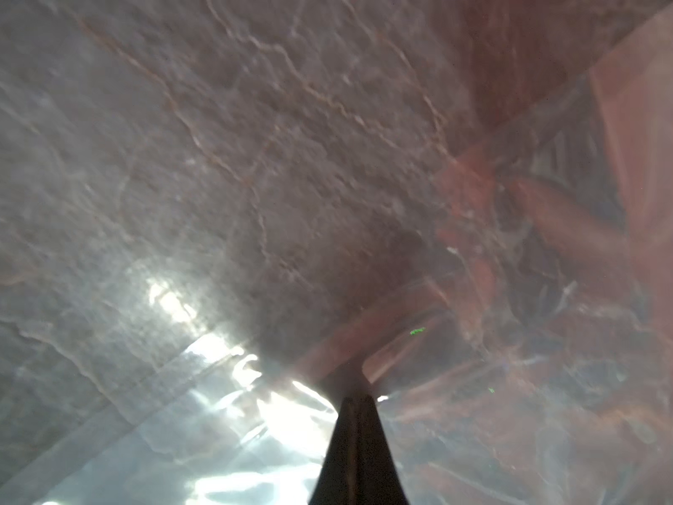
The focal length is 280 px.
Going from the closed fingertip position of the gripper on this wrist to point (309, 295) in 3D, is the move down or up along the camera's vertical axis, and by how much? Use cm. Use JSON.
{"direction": "up", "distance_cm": 3.8}

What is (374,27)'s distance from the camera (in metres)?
0.069

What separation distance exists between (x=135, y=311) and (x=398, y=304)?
0.252 feet

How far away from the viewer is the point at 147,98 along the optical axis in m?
0.073

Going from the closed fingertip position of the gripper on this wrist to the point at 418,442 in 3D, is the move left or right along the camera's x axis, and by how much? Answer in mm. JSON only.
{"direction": "right", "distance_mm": 22}

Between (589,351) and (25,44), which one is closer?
(25,44)

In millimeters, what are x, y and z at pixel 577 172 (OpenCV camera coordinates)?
(72, -22, 78)

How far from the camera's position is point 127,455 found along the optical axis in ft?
0.321

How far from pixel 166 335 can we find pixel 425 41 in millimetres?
105

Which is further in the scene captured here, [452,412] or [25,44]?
[452,412]

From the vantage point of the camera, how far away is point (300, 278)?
8.5cm

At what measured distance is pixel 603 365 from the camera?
9.5 cm

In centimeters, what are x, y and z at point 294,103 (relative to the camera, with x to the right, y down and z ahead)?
(-1.1, -3.6, 7.3)

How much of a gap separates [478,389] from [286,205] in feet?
0.286

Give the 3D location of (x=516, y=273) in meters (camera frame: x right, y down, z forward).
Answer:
(0.057, 0.006, 0.086)

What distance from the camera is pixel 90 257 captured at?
0.082 meters

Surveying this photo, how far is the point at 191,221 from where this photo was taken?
0.263 ft

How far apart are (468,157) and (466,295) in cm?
4.0

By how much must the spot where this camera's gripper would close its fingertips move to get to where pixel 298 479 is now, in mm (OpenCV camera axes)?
(-21, 26, 7)

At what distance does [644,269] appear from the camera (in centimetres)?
8.6

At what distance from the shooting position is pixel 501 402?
98 millimetres

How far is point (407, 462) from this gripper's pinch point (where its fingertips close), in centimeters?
3.0

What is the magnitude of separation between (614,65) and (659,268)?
0.064 m
